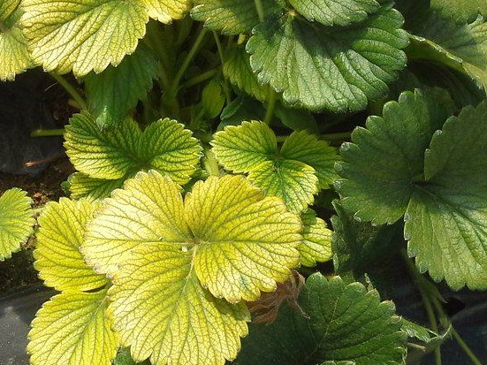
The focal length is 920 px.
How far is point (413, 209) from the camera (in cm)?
38.0
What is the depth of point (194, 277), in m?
0.36
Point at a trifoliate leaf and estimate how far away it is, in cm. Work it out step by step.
Location: (190, 266)
Edge pixels: (116, 323), (277, 199)
Span in the image = sqrt((277 - 116)^2 + (323 - 199)^2) = 203 px
Physical span: about 7.7 cm
Depth = focal length * physical span / span in the image = 920 * 7.7 / 203 = 34.9 cm
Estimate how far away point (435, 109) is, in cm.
38.4
